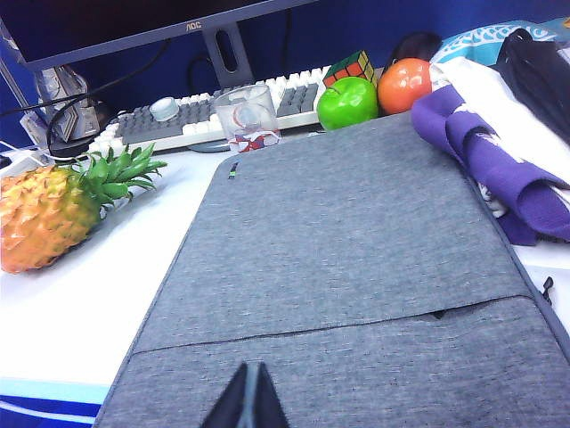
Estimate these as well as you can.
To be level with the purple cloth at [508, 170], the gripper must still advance 21.1 cm.
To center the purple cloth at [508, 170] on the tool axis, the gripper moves 16.4 cm to the right and 4.8 cm down.
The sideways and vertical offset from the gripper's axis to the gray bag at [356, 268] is 5.6 cm to the right and 11.6 cm down.
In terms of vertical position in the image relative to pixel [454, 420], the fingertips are further up.
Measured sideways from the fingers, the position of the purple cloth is 16.4 cm to the right.
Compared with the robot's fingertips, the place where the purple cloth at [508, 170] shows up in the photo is higher.
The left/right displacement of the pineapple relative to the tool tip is 26.2 cm to the left.
